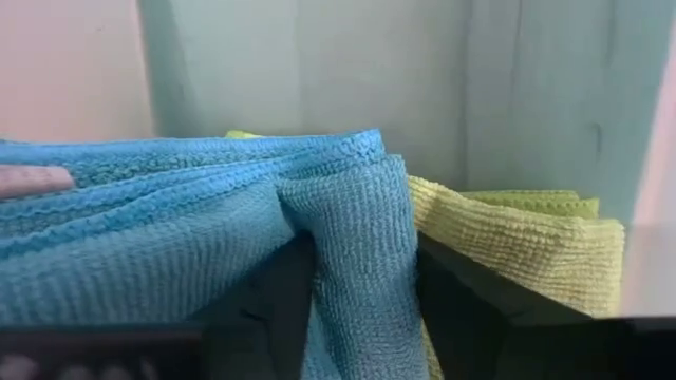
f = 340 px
**what is distance of the point at x=95, y=278 to the camera
[metres] Answer in JSON.**
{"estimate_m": 0.078}

**Could you estimate how far the point at x=624, y=140 is from the camera, in metres? Answer in JSON.**
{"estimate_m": 0.106}

**If I'm looking through this camera, how far away is the point at x=560, y=200, in metres? Answer in JSON.**
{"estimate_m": 0.108}

**Which is nearer to us in this shot, the point at x=77, y=221 or the point at x=489, y=178? Answer in JSON.**
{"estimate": "point at x=77, y=221"}

**Calculate the distance from the point at x=641, y=223 to the point at x=95, y=278. [metres] Answer in JSON.**
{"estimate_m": 0.158}

**Give me the range from the camera to the point at x=91, y=289. [metres] Answer in JSON.**
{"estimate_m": 0.077}

